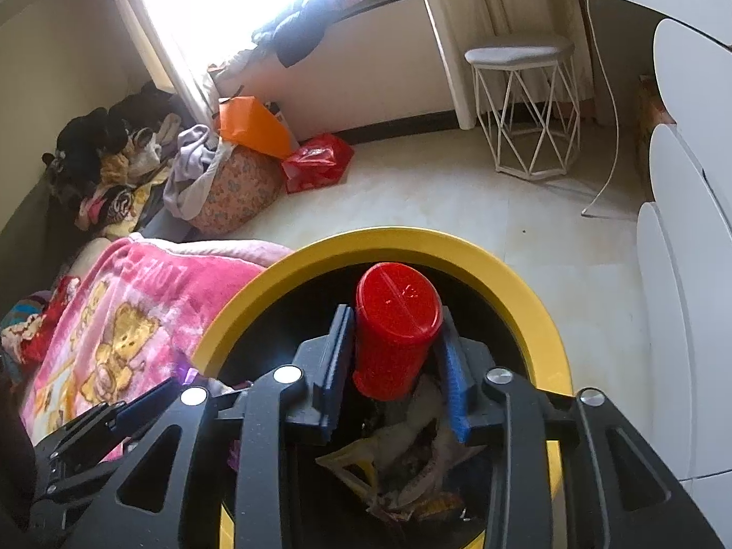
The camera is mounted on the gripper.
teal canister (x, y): Not visible
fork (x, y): Not visible
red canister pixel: column 396, row 332
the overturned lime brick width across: Can't see any overturned lime brick
